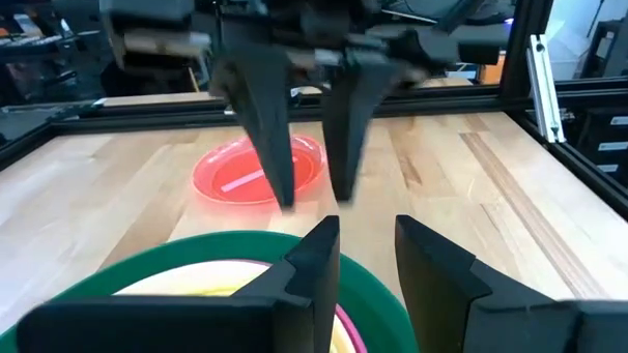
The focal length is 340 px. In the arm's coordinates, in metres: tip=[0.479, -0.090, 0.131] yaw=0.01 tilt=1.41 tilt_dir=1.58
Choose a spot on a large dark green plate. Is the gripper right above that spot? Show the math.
Large dark green plate: pixel (369, 302)
Where the gripper would land: below the picture
Offset right in the picture ≈ 0.008 m
Offset up in the picture ≈ 0.061 m
Picture right, in the arm's axes = (cos(yaw), sin(yaw)) = (cos(0.01), sin(0.01)) = (1.000, 0.010)
Picture up, in the arm's axes = (-sin(yaw), cos(yaw)) = (-0.010, 1.000)
Move = offset right × picture right + offset up × picture up = 0.008 × (1.000, 0.010) + 0.061 × (-0.010, 1.000) = (0.007, 0.061) m
Goal = tip + move = (0.479, -0.090) + (0.007, 0.061) = (0.486, -0.029) m
Length of the move = √(0.007² + 0.061²) = 0.061 m
Lined up (within 0.02 m)? 0.061 ≥ 0.02, so no
